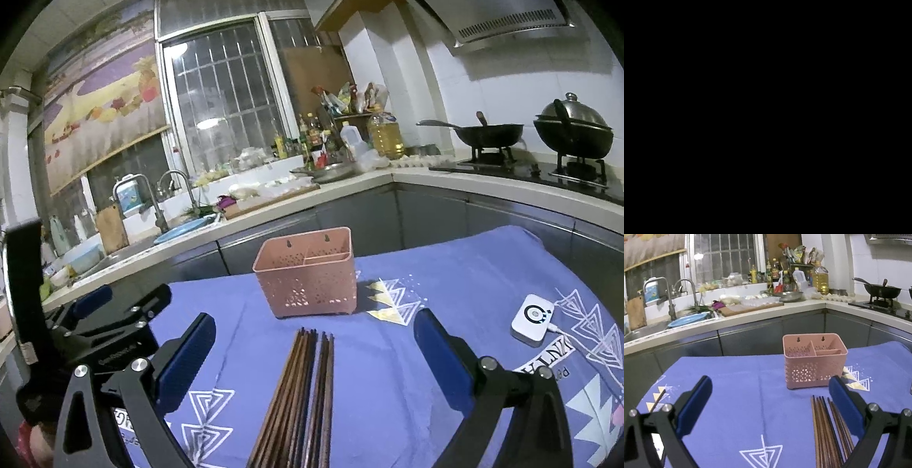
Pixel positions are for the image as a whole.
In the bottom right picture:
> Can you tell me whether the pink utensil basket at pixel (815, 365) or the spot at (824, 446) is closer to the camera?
The spot at (824, 446).
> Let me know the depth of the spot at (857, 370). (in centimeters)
About 39.9cm.
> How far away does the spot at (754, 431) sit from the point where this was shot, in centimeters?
About 26.6cm.
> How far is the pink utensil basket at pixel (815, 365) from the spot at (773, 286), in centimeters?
About 108.0cm.
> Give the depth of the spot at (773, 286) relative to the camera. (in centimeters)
About 121.1cm.
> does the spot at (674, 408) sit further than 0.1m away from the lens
No.
